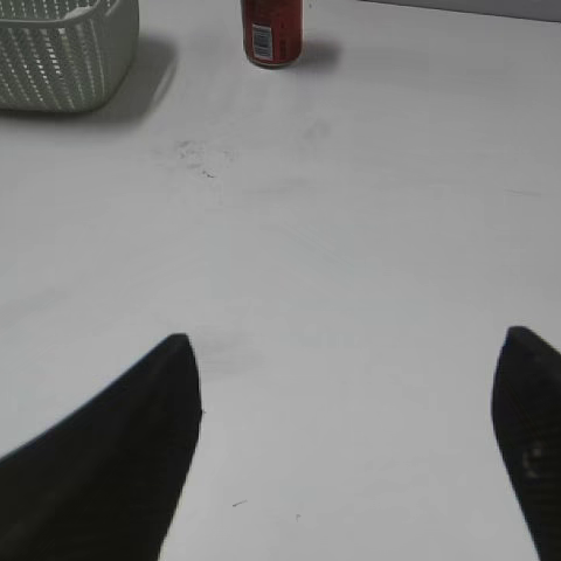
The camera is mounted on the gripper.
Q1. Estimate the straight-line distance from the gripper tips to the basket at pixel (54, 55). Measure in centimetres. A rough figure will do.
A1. ~40 centimetres.

